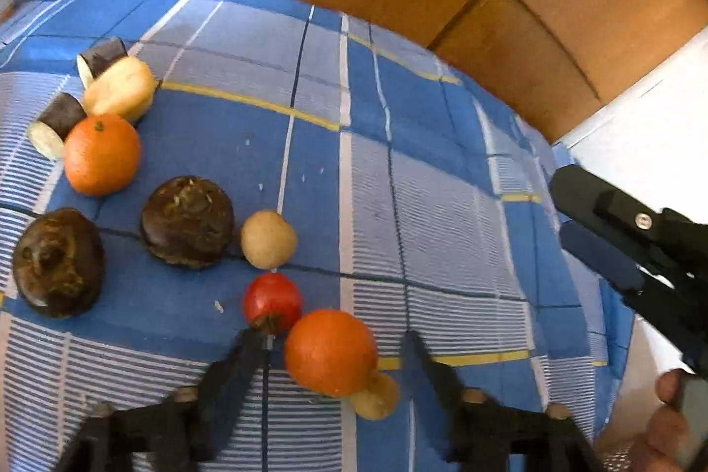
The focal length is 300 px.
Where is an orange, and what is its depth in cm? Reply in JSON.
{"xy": [103, 147], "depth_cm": 9.9}
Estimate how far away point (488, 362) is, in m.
0.18
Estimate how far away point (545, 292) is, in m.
0.24
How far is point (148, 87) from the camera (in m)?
0.13
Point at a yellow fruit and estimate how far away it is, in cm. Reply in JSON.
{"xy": [373, 404], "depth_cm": 12.3}
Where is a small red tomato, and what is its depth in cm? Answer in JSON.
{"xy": [272, 298], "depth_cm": 12.3}
